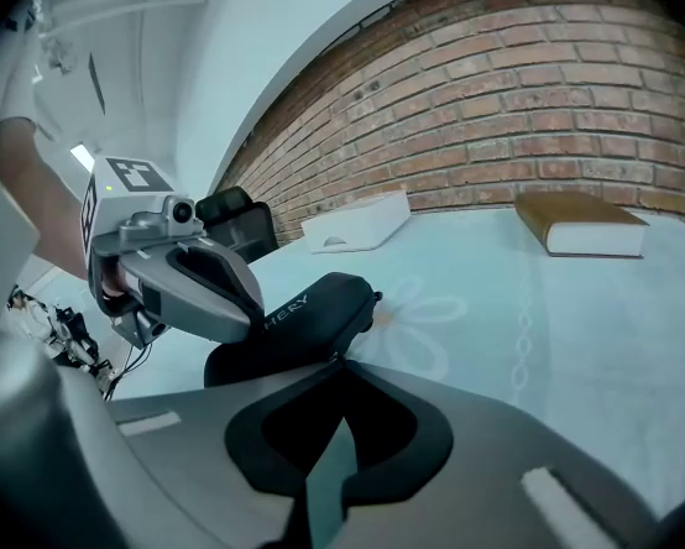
1. How much distance separates the camera from the spot at pixel (480, 288)?
17.1 centimeters
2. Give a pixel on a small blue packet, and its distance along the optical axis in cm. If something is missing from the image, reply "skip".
skip
3. Where in the image do you see the case, and how far from the camera (in cm)? If something is missing from the image, reply "skip".
(304, 315), 13.9 centimeters
4. From this vantage point, how far off is the spot at pixel (507, 339)?
11.1 centimeters
